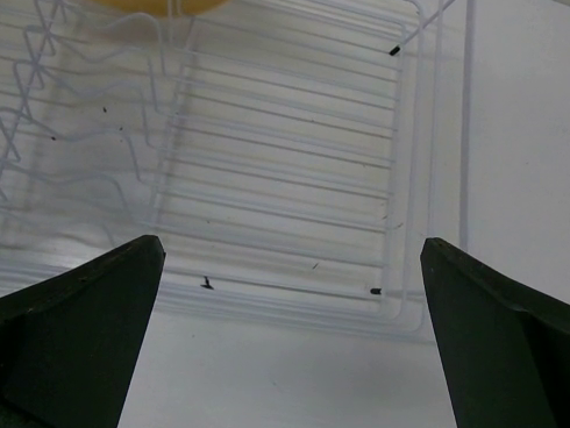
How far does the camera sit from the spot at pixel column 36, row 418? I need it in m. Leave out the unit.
0.091
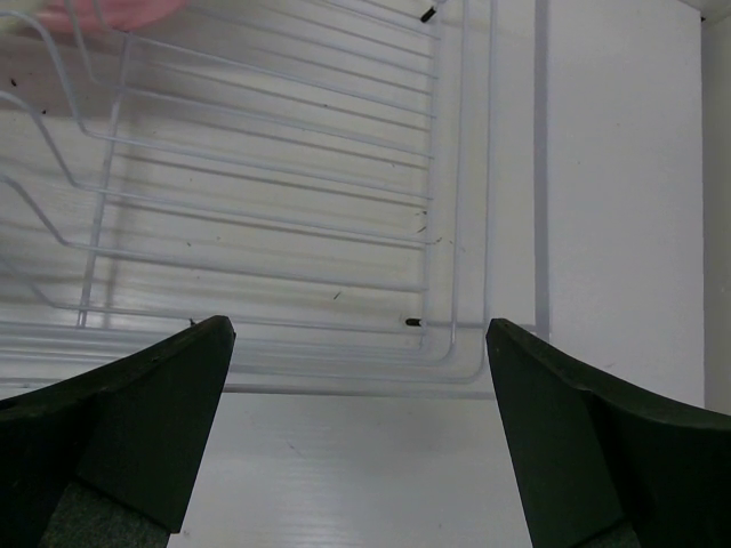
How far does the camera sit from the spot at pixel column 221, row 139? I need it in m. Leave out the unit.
0.280
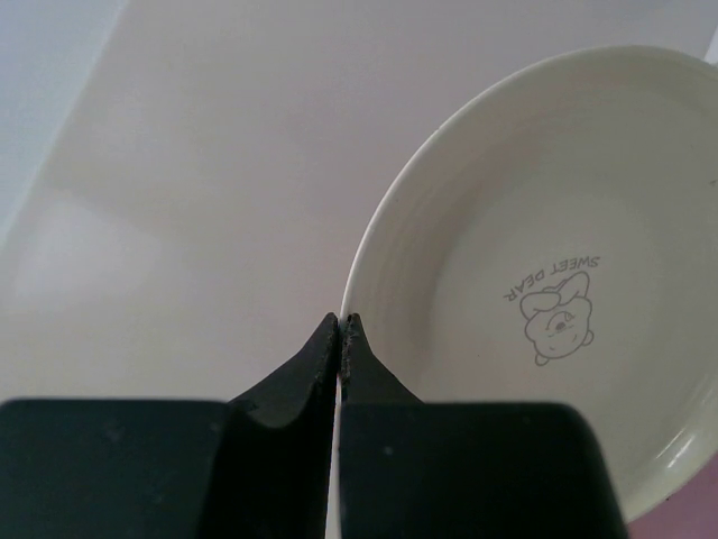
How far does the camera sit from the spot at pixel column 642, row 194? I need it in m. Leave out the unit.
0.161
